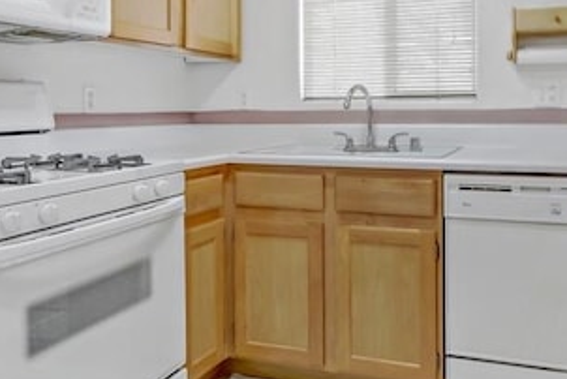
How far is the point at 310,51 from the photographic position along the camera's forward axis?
2.88m

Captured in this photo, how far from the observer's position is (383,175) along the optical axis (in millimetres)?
2123

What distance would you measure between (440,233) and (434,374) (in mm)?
505

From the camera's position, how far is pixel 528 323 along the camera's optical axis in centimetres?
197

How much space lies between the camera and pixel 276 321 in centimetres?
241

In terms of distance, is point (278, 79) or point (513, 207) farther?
point (278, 79)

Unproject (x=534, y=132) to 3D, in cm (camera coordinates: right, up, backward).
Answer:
(109, 24, -239)

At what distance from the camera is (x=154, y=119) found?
2928 mm

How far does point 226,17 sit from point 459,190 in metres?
1.52

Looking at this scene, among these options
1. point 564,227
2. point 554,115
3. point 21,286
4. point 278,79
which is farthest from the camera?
point 278,79

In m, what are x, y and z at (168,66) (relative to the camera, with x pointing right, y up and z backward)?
(-0.56, 0.62, -2.98)

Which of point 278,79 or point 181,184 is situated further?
point 278,79

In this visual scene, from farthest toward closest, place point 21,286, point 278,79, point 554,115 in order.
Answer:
point 278,79 > point 554,115 > point 21,286

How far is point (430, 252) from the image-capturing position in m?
2.08

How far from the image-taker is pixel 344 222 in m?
2.22

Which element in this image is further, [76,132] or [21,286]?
[76,132]

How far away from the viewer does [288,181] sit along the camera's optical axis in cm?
230

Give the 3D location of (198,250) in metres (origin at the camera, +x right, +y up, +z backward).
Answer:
(-0.30, -0.21, -2.29)

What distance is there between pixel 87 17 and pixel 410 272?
4.64ft

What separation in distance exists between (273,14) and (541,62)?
1.37 m

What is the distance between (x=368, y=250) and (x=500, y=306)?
51 cm

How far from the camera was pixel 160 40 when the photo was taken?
2453 millimetres

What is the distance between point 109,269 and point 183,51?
120 cm
